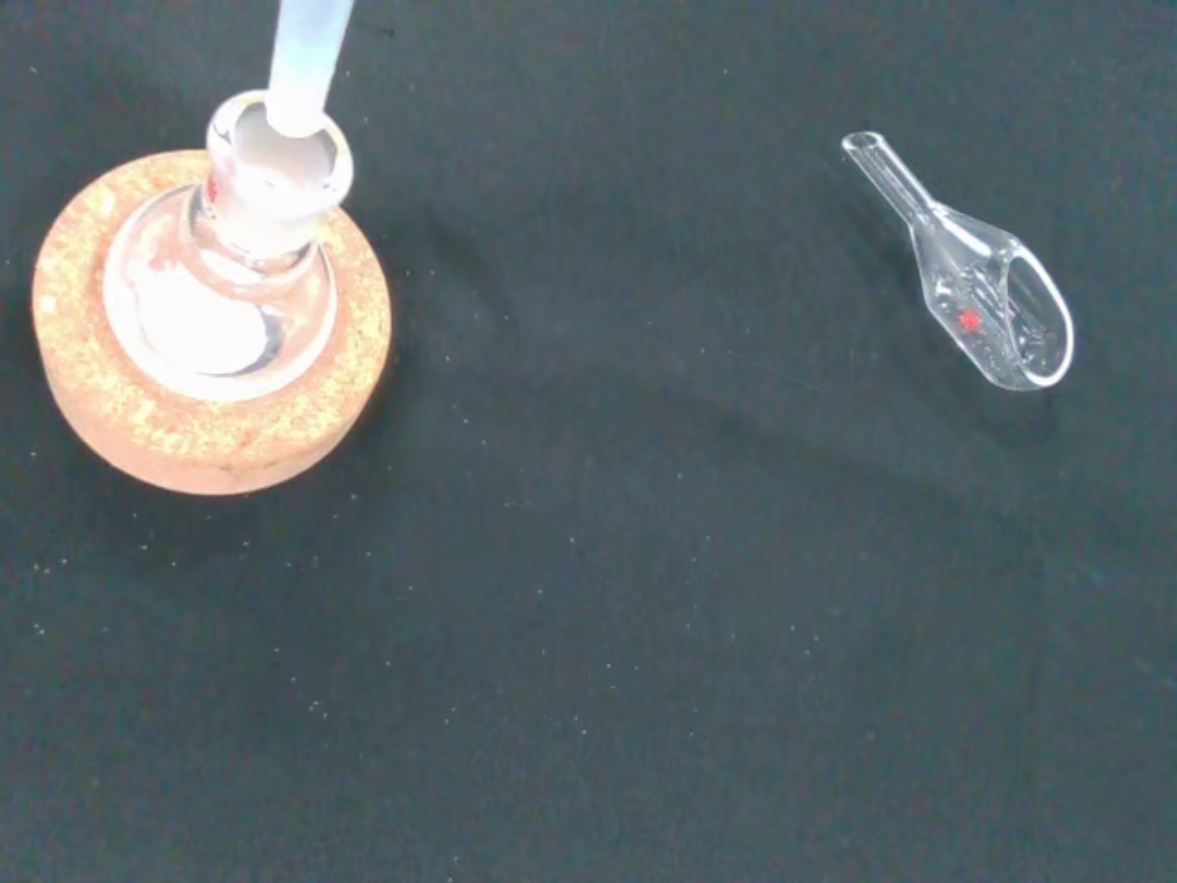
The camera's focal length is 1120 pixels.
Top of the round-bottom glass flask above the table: 9 cm.
